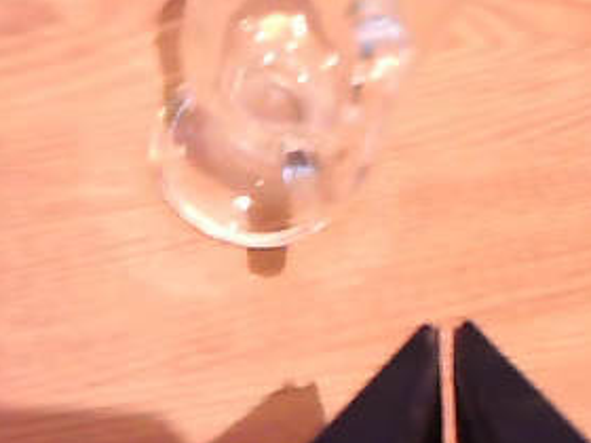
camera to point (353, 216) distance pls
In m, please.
Roughly 0.260 m.
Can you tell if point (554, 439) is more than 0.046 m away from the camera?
Yes.
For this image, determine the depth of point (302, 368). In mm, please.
Roughly 236 mm.
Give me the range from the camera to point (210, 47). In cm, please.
Roughly 19.5 cm.
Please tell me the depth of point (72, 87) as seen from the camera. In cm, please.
Roughly 25.9 cm.
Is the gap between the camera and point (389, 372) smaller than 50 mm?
No.
